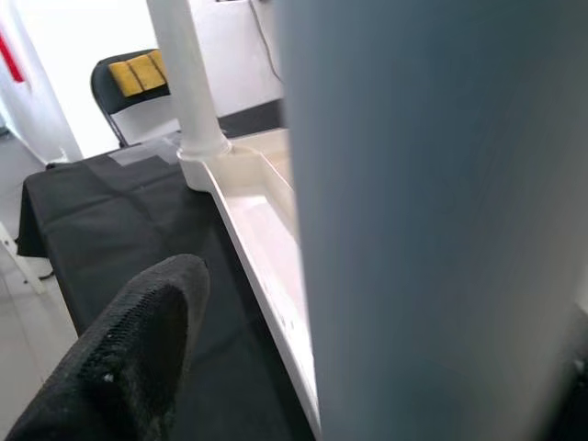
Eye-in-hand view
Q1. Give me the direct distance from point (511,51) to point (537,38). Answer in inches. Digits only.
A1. 0.2

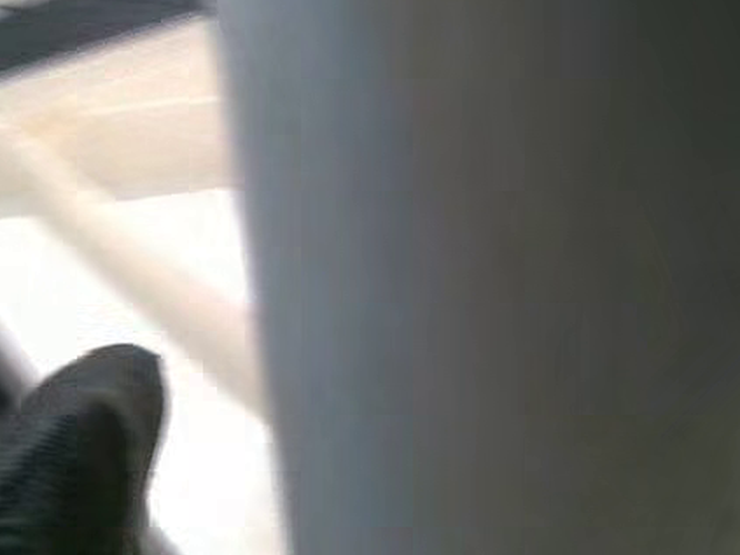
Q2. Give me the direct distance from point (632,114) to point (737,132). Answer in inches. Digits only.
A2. 0.3

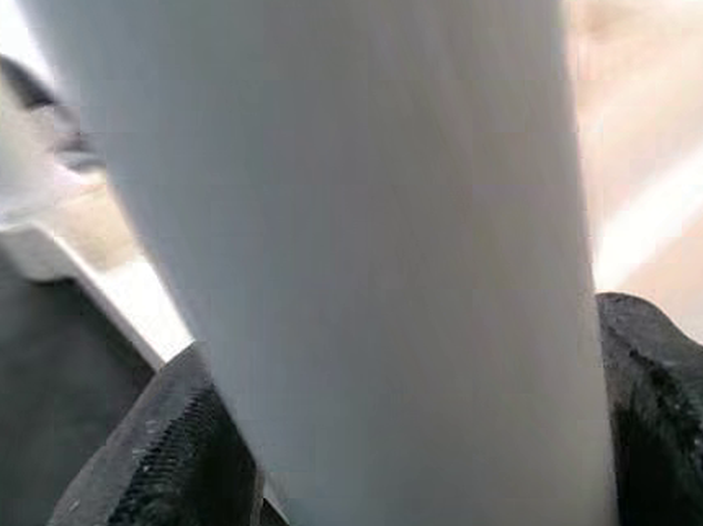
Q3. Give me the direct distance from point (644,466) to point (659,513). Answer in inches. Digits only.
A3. 0.2

